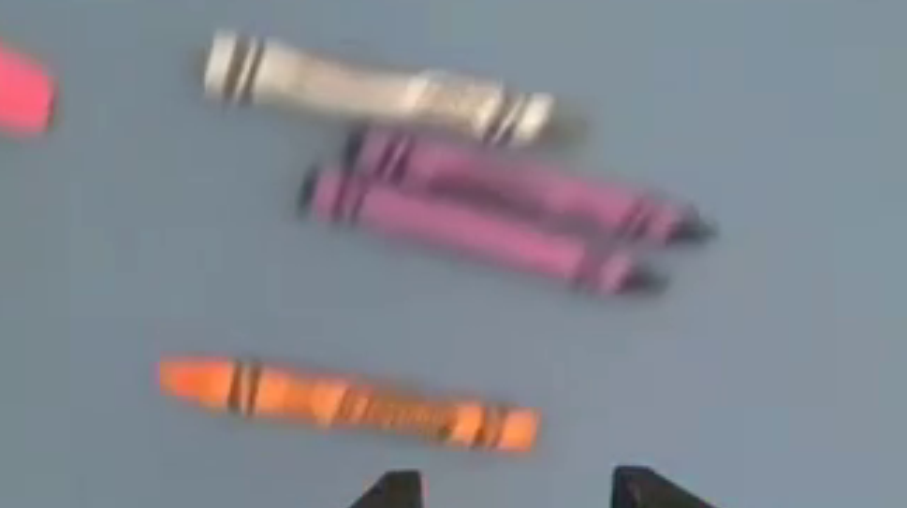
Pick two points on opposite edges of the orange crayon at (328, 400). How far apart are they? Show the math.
Real span ≈ 9.2 cm
Edge pixels: (162, 376), (537, 431)
Apparent span = √((537 - 162)² + (431 - 376)²) = 379 px
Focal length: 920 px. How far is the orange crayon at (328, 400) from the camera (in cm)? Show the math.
Depth = focal length × real span / apparent span = 920 × 9.2 / 379 = 22.3 cm
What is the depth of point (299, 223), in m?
0.214
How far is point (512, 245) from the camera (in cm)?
21.5
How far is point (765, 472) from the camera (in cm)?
24.2
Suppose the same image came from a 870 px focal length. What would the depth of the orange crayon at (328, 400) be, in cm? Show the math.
Depth = focal length × real span / apparent span = 870 × 9.2 / 379 = 21.1 cm
